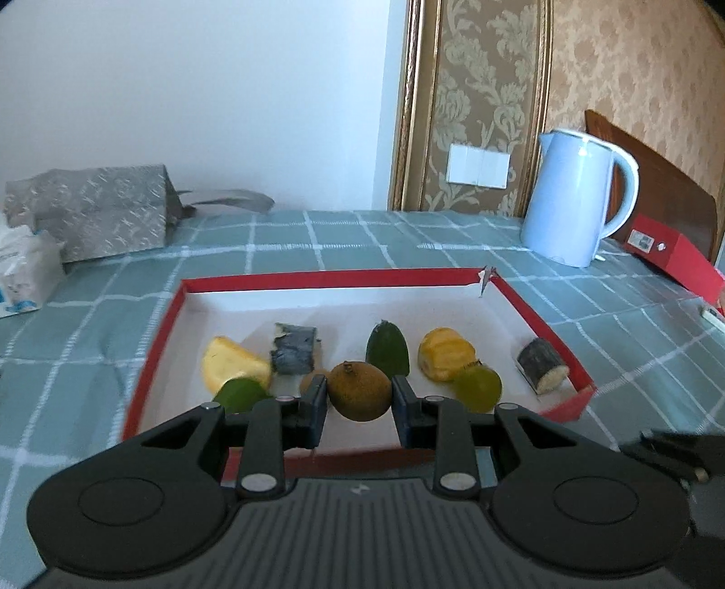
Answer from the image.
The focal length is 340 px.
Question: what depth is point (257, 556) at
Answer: Approx. 1.6 in

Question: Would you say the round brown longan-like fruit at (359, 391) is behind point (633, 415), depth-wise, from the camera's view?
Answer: No

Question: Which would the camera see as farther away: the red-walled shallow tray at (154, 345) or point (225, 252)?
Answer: Point (225, 252)

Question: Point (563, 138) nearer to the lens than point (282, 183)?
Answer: Yes

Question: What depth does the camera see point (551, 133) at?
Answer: Approx. 18.5 in

